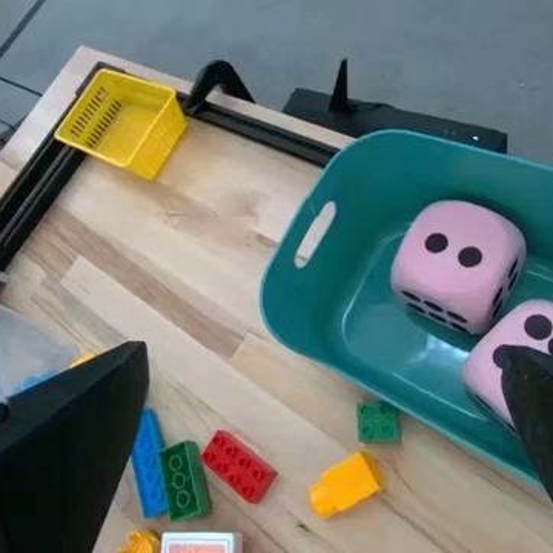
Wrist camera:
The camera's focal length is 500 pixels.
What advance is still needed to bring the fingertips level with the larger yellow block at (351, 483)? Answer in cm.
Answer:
21.1
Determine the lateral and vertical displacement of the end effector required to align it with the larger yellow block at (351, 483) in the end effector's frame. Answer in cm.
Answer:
4.3 to the right; 22.9 down
